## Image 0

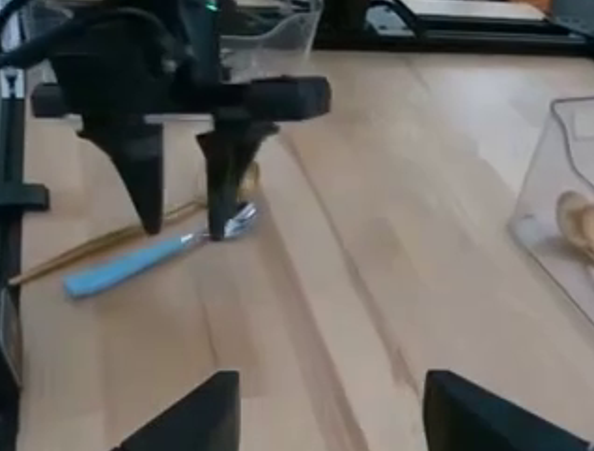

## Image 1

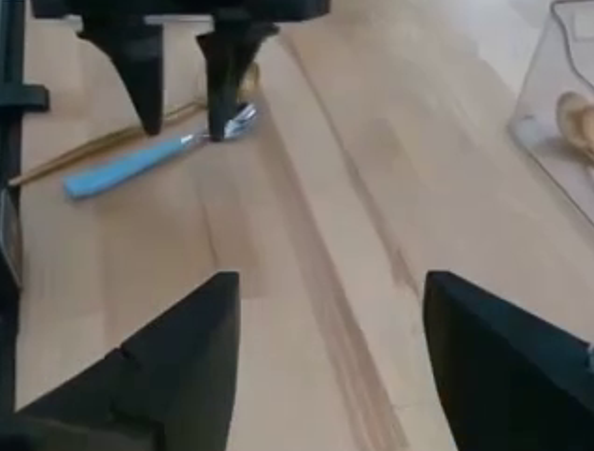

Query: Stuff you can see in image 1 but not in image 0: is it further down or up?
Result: Down
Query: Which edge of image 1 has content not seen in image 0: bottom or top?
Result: Bottom
